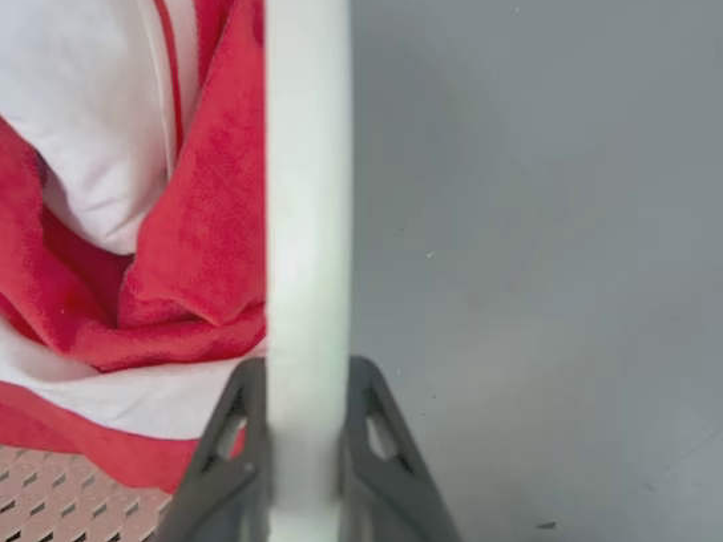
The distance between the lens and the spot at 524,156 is 43.3 centimeters.
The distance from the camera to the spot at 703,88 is 41.2 centimeters.
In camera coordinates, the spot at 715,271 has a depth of 42.3 centimeters.
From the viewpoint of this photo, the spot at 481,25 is 42.5 centimeters away.
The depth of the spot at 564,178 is 43.1 centimeters.
